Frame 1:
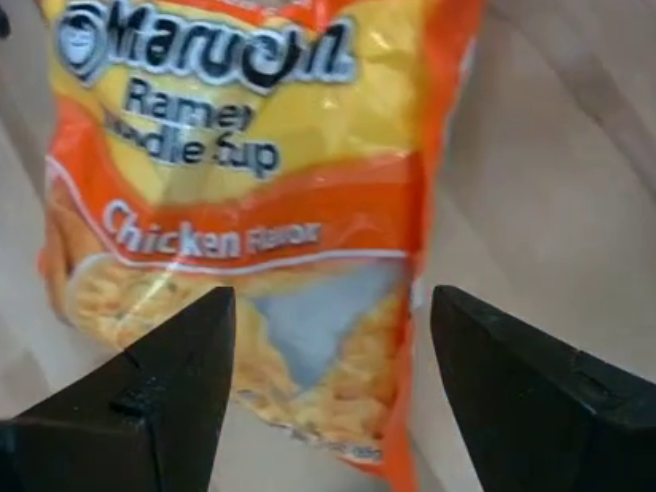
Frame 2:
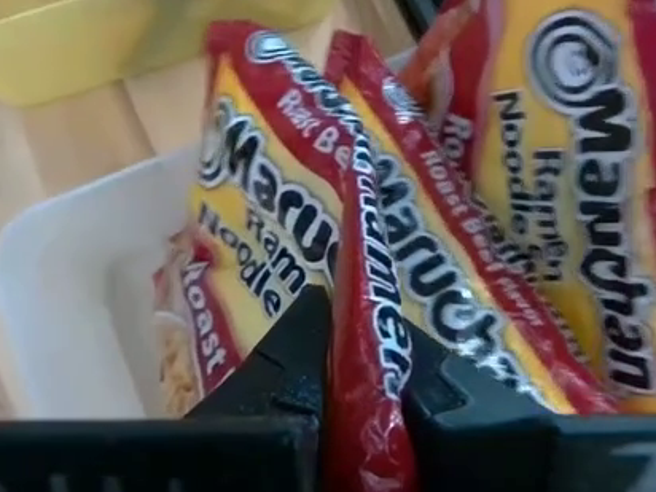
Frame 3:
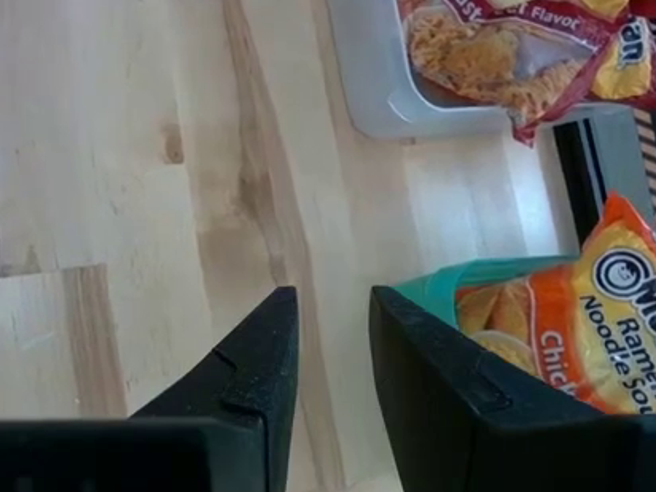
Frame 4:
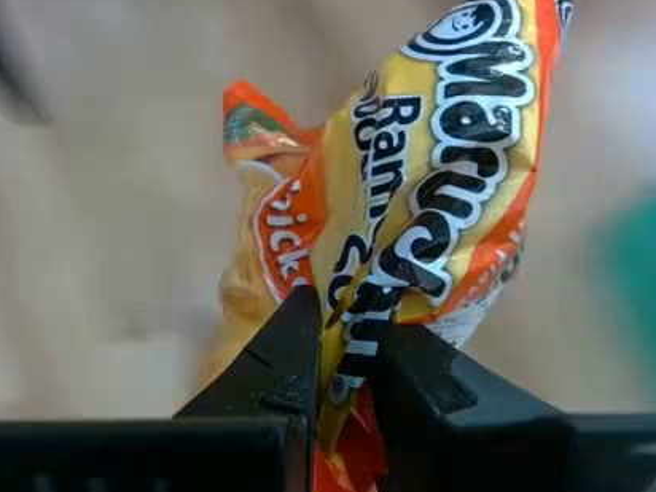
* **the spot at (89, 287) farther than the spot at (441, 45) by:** 0.12 metres.
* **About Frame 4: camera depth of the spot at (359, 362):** 0.08 metres.
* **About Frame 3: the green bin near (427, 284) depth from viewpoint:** 0.26 metres.
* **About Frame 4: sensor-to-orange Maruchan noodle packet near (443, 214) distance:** 0.08 metres.
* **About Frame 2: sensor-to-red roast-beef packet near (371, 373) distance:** 0.07 metres.
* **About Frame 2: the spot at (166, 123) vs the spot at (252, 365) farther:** The spot at (166, 123).
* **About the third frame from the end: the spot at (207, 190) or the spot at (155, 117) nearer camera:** The spot at (207, 190).
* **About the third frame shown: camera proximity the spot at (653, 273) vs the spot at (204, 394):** The spot at (204, 394).
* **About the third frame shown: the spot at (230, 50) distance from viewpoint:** 0.27 metres.
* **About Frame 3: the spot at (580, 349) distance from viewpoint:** 0.24 metres.
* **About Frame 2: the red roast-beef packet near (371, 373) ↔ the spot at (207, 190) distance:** 0.08 metres.
